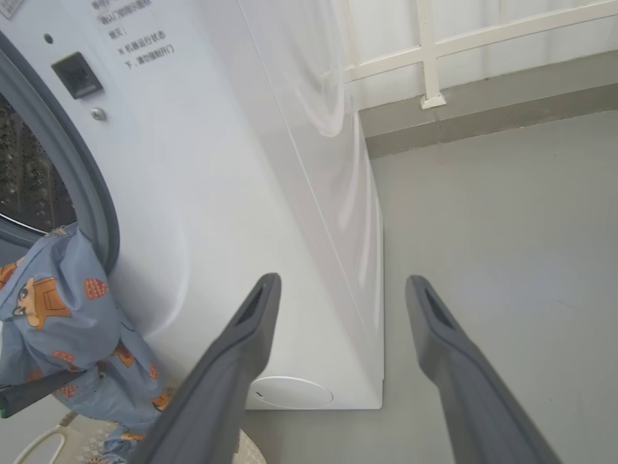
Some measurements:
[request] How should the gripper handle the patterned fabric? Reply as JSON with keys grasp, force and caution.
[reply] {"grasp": "pinch a thick bunched fold", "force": "firm enough that the cloth doesn't slip", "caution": "pull slowly and watch for snags"}
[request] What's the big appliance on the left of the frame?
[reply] It's a front-loading laundry machine, such as a washer or dryer.
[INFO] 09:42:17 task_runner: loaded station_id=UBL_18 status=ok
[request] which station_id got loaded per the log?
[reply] UBL_18
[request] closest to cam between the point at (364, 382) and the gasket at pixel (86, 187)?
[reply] The gasket at pixel (86, 187).
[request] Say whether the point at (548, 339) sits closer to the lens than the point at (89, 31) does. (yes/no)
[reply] No.
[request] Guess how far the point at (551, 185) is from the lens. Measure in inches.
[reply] 22.3 inches.
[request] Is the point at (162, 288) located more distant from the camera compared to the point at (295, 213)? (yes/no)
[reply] Yes.
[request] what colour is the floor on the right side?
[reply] The floor is grey.
